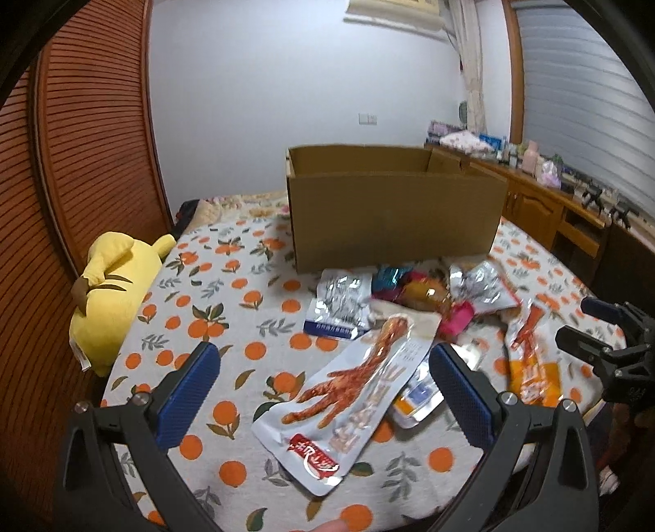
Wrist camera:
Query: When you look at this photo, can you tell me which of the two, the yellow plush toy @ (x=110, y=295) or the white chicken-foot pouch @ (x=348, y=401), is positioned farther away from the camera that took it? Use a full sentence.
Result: Given the yellow plush toy @ (x=110, y=295) and the white chicken-foot pouch @ (x=348, y=401), the farther one from the lens is the yellow plush toy.
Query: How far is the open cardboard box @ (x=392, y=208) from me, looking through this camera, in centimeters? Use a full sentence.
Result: From where the picture was taken, the open cardboard box @ (x=392, y=208) is about 27.4 cm away.
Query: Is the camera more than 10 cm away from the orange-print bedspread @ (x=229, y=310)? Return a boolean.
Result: True
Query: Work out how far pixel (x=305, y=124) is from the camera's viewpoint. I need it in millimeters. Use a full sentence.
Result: The camera is separated from pixel (x=305, y=124) by 1834 mm.
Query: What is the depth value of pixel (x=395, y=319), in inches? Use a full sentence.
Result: The camera is separated from pixel (x=395, y=319) by 8.3 in.
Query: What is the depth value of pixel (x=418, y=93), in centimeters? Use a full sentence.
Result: Pixel (x=418, y=93) is at a depth of 177.7 cm.
